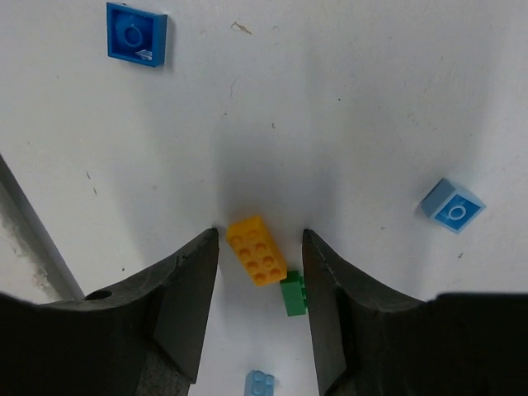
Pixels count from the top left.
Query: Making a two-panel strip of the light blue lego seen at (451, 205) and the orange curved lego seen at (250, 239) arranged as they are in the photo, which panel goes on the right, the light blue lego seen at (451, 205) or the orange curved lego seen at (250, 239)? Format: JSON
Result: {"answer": "the light blue lego"}
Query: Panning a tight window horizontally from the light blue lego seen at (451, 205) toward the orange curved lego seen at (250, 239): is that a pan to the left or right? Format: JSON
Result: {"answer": "left"}
